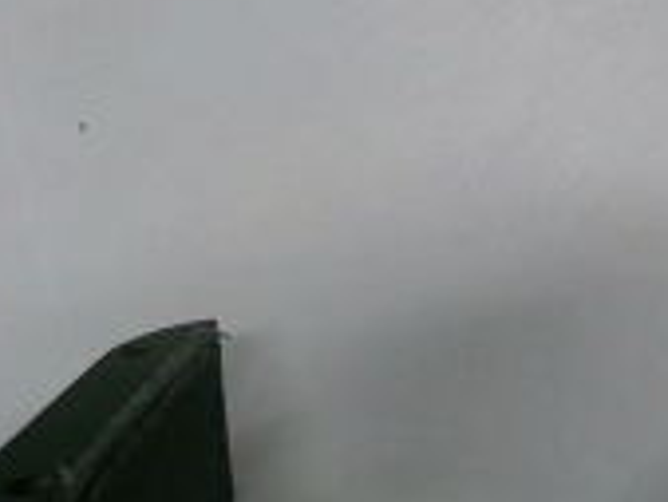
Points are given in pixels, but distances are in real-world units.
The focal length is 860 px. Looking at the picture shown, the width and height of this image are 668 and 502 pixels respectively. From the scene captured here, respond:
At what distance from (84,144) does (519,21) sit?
71 millimetres

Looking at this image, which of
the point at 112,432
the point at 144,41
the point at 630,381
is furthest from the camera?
the point at 144,41

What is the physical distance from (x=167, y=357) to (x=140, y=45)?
0.255 ft

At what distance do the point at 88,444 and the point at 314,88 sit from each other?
8.1cm

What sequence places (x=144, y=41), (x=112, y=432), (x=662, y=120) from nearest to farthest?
1. (x=112, y=432)
2. (x=662, y=120)
3. (x=144, y=41)

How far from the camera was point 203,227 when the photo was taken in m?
0.128

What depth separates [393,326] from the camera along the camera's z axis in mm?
116

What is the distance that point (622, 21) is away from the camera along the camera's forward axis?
13.8cm

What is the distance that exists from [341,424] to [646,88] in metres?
0.070

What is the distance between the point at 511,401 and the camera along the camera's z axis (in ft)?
0.354

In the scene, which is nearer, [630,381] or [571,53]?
[630,381]

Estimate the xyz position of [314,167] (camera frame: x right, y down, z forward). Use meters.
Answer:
(-0.002, -0.012, 0.131)

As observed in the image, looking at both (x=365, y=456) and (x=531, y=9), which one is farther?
(x=531, y=9)

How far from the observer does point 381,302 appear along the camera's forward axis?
11.8 cm

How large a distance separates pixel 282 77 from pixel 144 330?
0.046 m

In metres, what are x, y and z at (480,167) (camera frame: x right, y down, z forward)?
(0.022, -0.012, 0.127)

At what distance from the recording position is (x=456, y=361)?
11.2 centimetres

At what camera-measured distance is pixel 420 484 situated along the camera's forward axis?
104 mm

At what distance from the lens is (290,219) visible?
127 millimetres

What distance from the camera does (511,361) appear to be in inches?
4.35

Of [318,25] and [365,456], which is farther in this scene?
[318,25]

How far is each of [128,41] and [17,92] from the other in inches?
0.74

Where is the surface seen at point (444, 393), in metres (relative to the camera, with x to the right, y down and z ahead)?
(0.014, 0.018, 0.110)
